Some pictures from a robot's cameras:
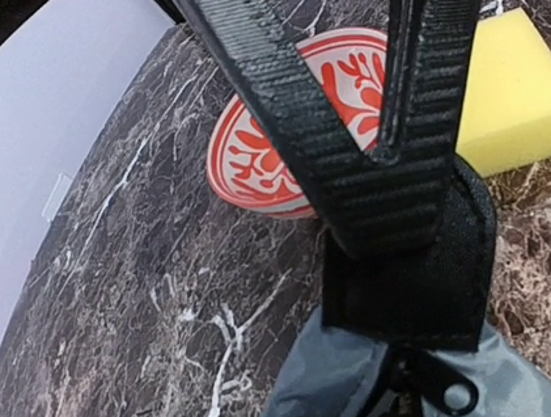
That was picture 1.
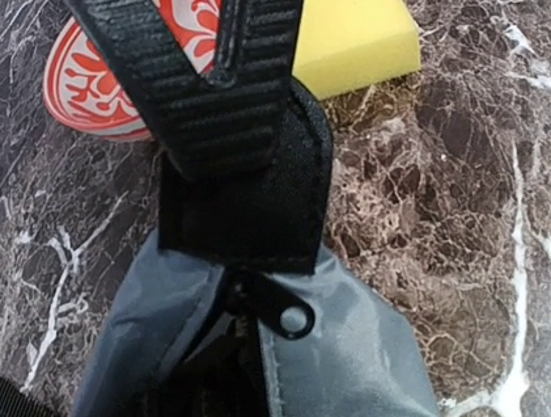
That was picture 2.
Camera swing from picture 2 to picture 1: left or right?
Left.
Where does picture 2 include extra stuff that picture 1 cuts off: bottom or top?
Bottom.
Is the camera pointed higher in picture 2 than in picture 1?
No.
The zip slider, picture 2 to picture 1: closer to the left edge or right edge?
Right edge.
